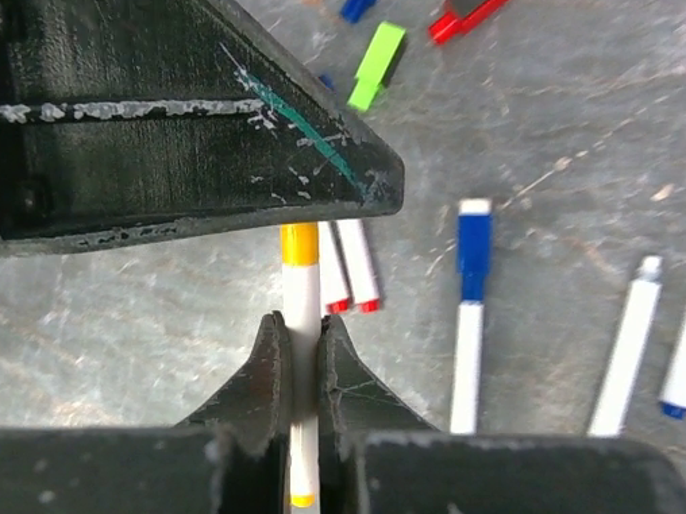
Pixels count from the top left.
Operator: Say whether the yellow cap near (299, 243) is located less than 0.17 m from the camera that shot this. (Y/N)
Robot: Y
Operator: Depth of the surface at (439, 169) from the viewer? Use a full sentence.
Robot: Looking through the camera, the surface at (439, 169) is about 0.225 m away.
Operator: Tell me the distance from the viewpoint to the surface at (547, 64). Use a full sentence.
Robot: The depth at the surface at (547, 64) is 0.214 m.
Operator: The surface at (265, 219) nearer to the lens than the surface at (665, 93)? (Y/N)
Robot: Y
